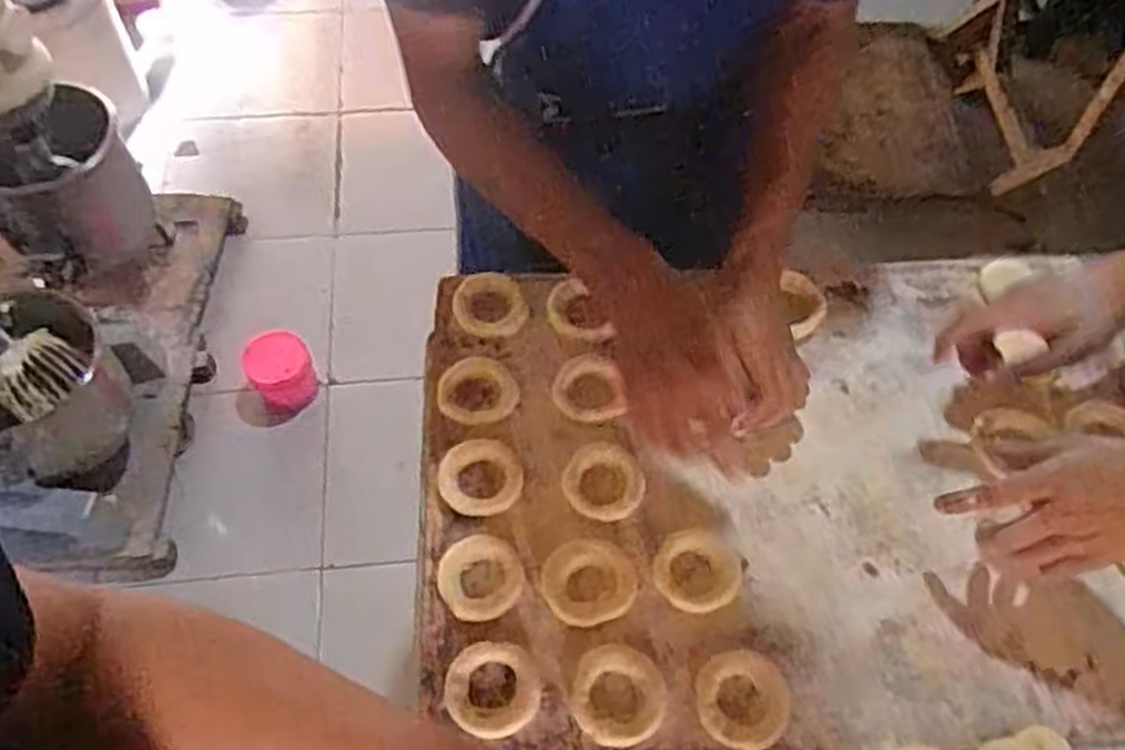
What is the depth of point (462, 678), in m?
0.604
